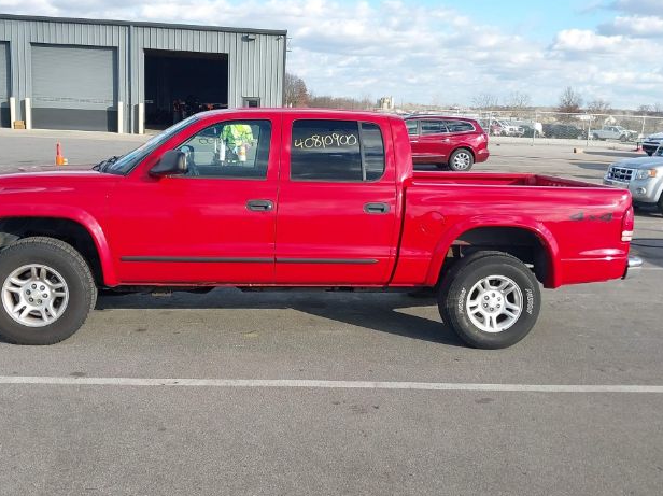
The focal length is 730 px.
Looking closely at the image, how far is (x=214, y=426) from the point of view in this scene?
4300mm

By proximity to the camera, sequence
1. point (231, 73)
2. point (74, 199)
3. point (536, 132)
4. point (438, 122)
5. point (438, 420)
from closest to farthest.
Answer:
1. point (438, 420)
2. point (74, 199)
3. point (438, 122)
4. point (231, 73)
5. point (536, 132)

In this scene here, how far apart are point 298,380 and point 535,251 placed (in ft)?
7.95

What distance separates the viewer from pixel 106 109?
37280 mm

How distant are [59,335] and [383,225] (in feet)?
8.65

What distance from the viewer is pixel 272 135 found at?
5.65 meters

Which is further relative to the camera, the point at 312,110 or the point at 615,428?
the point at 312,110

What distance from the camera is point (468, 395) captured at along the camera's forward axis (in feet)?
16.3

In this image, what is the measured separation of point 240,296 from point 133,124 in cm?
3216

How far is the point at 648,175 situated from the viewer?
44.1 ft

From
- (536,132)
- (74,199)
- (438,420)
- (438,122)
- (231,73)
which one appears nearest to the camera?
(438,420)

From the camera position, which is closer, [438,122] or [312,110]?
[312,110]

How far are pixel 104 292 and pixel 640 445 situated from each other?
4473 millimetres

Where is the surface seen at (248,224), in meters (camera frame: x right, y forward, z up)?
(-0.64, 5.55, 0.18)

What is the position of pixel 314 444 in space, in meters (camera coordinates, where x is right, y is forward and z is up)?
(-0.10, 4.13, -1.11)

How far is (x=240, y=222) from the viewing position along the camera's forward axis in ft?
18.2

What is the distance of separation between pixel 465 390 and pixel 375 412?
0.80 metres

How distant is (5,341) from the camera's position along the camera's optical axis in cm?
557

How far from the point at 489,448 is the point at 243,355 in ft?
6.75

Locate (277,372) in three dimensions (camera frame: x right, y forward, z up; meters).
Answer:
(-0.39, 5.18, -0.89)

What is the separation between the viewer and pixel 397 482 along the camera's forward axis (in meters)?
3.77

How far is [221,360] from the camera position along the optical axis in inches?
211

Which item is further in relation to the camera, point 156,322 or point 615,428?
point 156,322
